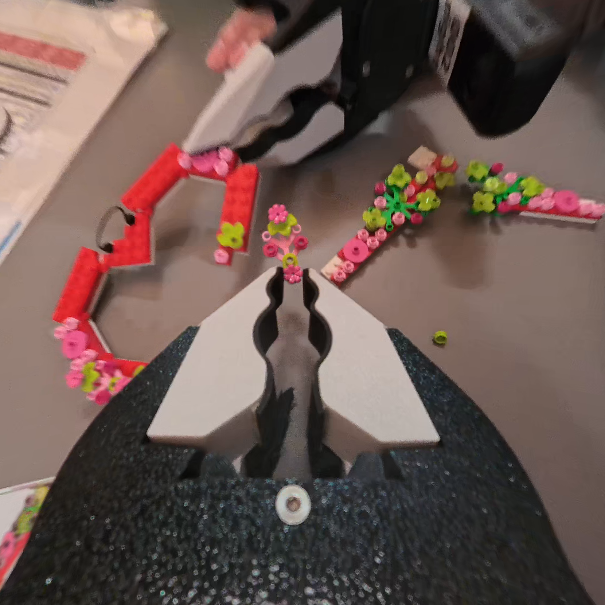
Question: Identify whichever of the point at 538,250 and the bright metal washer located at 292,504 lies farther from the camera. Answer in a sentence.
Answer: Of the pair the point at 538,250 and the bright metal washer located at 292,504, the one farther out is the point at 538,250.

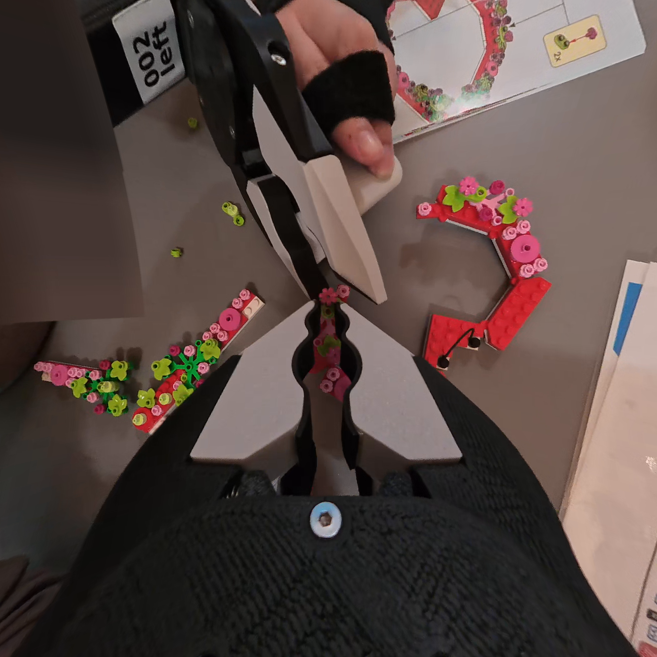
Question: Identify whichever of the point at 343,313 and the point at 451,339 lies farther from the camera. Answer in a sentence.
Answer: Of the pair the point at 343,313 and the point at 451,339, the one farther out is the point at 451,339.

